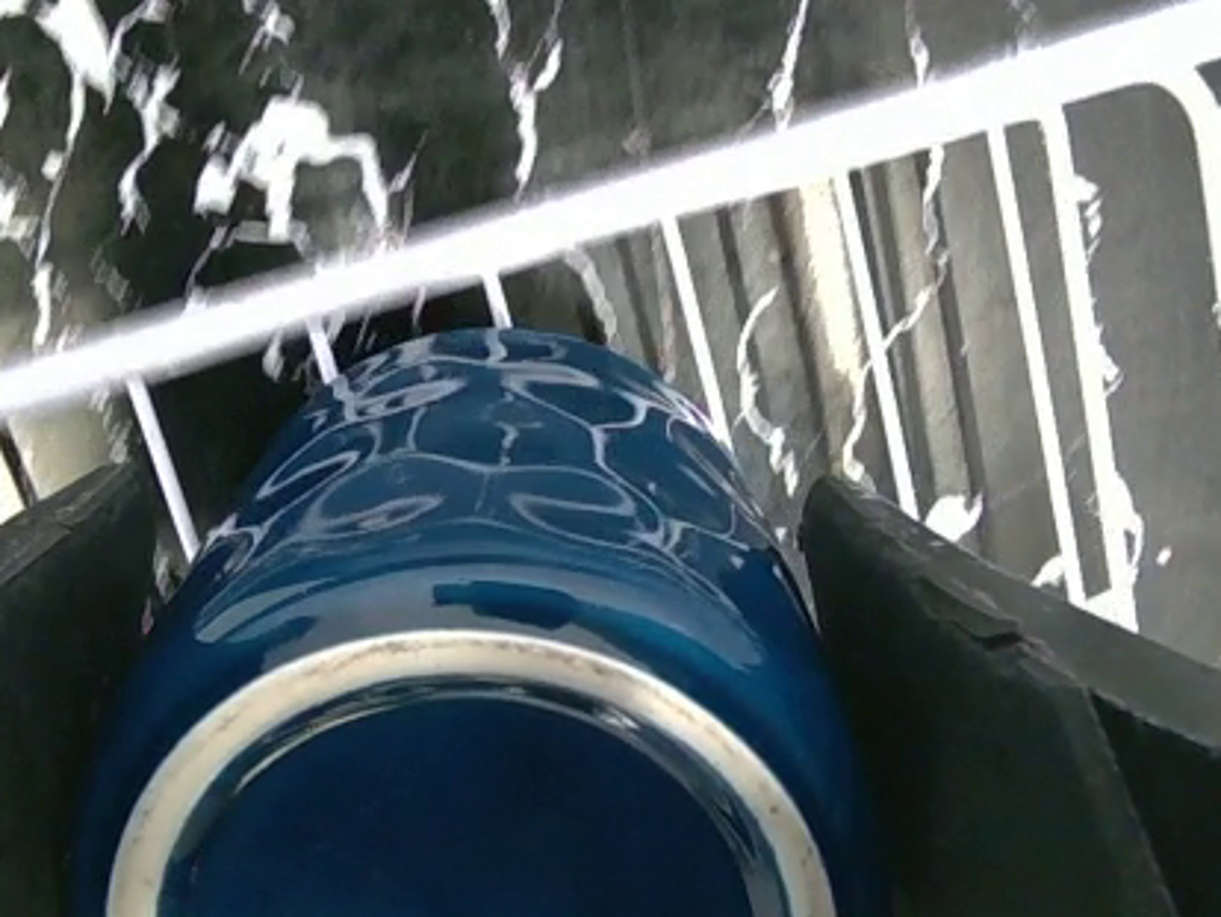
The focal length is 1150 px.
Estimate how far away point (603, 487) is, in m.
0.126
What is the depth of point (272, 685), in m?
0.103
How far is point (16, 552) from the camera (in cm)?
11.0
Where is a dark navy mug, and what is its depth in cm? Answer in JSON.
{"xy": [476, 756], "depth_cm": 10.6}
